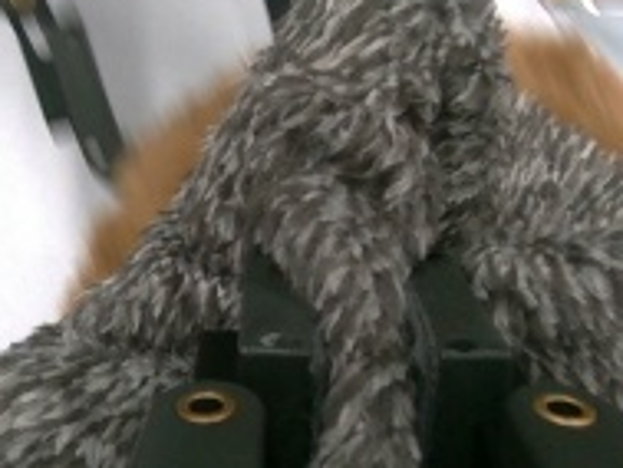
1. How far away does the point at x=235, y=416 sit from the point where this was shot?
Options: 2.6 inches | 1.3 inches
2.6 inches
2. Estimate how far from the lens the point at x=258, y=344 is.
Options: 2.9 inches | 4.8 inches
2.9 inches
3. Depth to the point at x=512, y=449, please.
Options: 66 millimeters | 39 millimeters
66 millimeters
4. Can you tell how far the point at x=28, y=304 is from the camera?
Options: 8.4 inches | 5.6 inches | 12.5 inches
8.4 inches
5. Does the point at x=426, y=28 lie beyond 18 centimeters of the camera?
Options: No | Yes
No
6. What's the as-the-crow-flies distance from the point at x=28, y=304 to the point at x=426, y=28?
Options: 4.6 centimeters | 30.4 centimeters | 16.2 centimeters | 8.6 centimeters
16.2 centimeters
